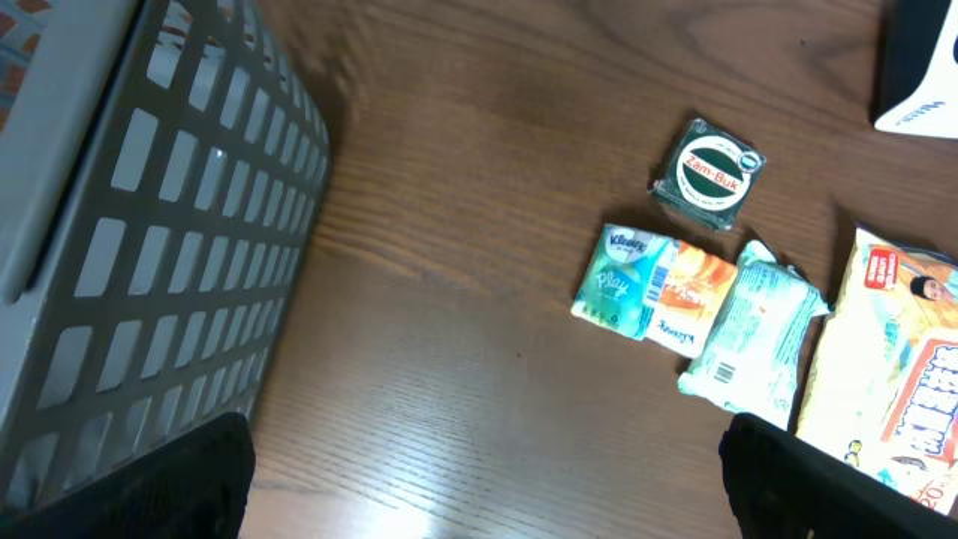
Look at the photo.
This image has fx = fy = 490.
Please report the distance between the fingertips and the small green packet seen at [713, 169].
33.4 cm.
Distance the end effector must still advance to draw level with the grey slotted basket seen at [147, 282]?
9.4 cm.
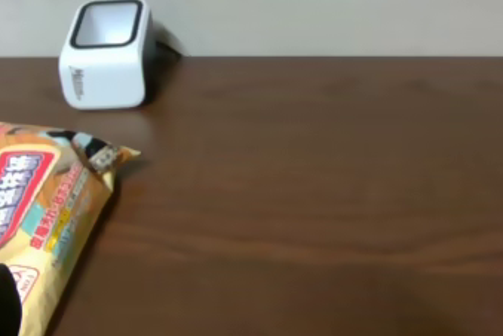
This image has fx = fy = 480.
Please report the distance between the fingertips and the orange-printed packet seen at [20, 226].
25.6 cm.
